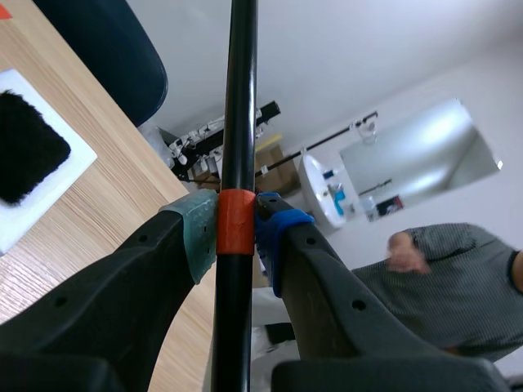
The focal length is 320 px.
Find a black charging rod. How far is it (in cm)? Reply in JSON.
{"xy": [240, 105], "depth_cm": 11.9}
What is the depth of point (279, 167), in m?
2.511
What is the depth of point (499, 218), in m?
2.068
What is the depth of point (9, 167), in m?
0.252
